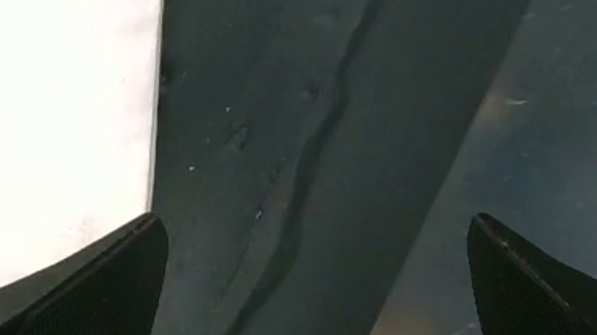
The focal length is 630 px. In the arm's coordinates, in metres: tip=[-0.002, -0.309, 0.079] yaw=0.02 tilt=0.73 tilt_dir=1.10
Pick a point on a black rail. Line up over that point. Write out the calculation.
Black rail: at (336, 79)
Going straight down, the gripper lands at: (243, 162)
Offset right in the image ≈ 0.032 m
Offset up in the image ≈ 0.025 m
Image right, in the arm's axes = (cos(yaw), sin(yaw)) = (cos(0.02), sin(0.02)) = (1.000, 0.020)
Image up, in the arm's axes = (-sin(yaw), cos(yaw)) = (-0.020, 1.000)
Move = offset right * image right + offset up * image up = 0.032 * (1.000, 0.020) + 0.025 * (-0.020, 1.000) = (0.032, 0.026) m
New position = tip + move = (-0.002, -0.309) + (0.032, 0.026) = (0.030, -0.283) m
Length of the move = sqrt(0.032^2 + 0.026^2) = 0.041 m
Lined up before the move (within 0.02 m)? 0.041 >= 0.02, so no
